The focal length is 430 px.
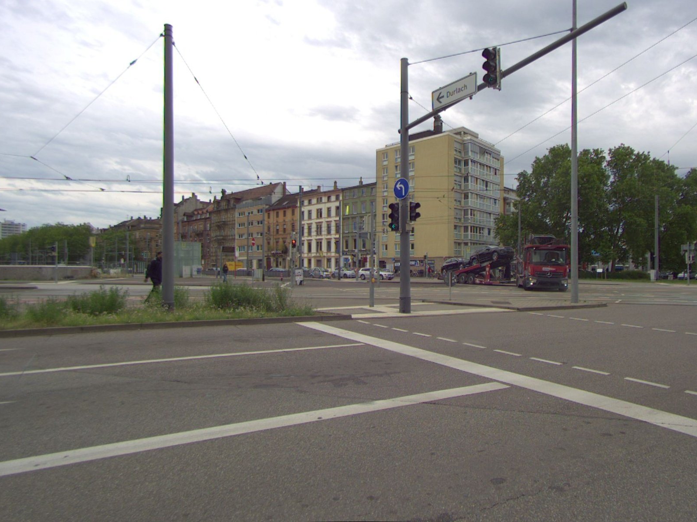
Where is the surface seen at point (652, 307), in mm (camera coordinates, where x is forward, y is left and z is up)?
(14324, -10420, -1527)

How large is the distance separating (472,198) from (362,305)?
6327 cm

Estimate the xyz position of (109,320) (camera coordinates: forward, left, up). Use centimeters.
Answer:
(893, 486, -117)

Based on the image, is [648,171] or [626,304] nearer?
[626,304]

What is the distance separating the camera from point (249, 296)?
40.3 ft

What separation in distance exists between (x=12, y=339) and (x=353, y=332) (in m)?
5.92

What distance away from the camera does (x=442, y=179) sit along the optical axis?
6978 centimetres

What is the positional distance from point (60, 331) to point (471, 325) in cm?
829

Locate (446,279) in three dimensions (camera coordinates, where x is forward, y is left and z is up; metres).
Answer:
(17.00, -3.92, -0.70)

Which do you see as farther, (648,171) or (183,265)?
(648,171)

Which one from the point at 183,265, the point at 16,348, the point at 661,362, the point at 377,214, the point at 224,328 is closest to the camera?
the point at 661,362

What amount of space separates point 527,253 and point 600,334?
21.0 metres

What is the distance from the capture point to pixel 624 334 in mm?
8878

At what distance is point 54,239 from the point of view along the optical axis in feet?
126

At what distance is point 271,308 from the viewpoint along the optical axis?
11867 millimetres

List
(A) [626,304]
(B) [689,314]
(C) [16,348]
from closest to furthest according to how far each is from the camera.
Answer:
(C) [16,348]
(B) [689,314]
(A) [626,304]

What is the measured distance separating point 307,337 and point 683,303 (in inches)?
601

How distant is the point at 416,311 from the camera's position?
12036 mm

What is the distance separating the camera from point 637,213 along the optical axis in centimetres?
6001

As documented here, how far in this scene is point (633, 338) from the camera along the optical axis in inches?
331

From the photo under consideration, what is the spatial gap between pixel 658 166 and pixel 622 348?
3176 inches

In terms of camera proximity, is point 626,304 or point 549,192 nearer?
point 626,304

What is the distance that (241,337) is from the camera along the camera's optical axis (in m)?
7.98
